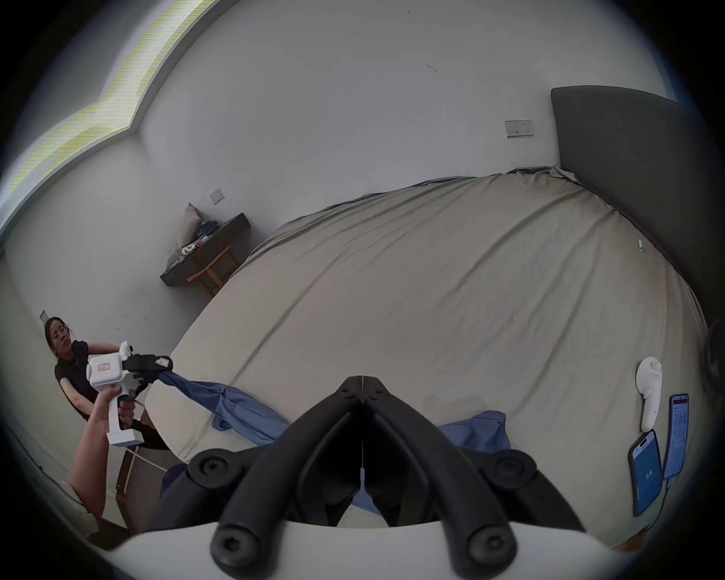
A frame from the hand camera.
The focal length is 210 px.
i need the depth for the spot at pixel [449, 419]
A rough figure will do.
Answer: about 0.27 m
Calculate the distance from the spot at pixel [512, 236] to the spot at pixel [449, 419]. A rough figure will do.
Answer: about 0.52 m
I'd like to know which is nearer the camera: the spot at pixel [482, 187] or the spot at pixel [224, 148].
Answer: the spot at pixel [482, 187]
